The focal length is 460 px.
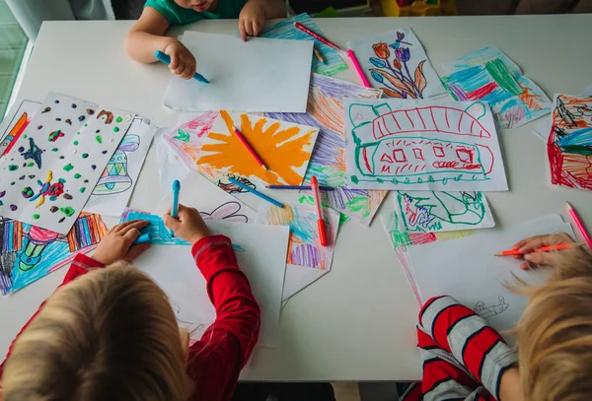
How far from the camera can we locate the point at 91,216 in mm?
820

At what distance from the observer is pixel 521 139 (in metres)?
0.91

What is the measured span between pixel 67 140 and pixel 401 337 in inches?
28.5

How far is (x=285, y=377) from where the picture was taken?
693 mm

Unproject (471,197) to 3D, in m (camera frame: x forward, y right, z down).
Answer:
(0.84, 0.32, -0.01)

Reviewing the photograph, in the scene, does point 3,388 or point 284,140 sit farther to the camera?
point 284,140

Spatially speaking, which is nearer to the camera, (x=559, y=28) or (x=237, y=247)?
(x=237, y=247)

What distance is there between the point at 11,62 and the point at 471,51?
1.41 metres

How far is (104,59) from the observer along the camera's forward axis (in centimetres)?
100

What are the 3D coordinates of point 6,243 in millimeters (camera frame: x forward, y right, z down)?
(786, -498, 75)

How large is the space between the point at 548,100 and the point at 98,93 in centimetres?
94

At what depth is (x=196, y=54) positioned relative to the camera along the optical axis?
1001 millimetres

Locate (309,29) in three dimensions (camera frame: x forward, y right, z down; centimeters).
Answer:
(104, 3, -39)

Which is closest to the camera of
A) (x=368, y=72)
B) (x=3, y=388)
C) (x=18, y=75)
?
(x=3, y=388)

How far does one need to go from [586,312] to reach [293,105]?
0.62 m

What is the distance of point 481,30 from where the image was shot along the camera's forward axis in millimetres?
1046

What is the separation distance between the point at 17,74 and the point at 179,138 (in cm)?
91

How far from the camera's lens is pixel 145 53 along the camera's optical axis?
0.97m

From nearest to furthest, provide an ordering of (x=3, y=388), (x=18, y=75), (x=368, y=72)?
(x=3, y=388)
(x=368, y=72)
(x=18, y=75)

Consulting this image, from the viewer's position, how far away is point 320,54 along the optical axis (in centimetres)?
101

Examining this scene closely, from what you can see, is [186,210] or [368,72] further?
[368,72]

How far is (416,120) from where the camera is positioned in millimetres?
916

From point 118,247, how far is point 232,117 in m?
0.34
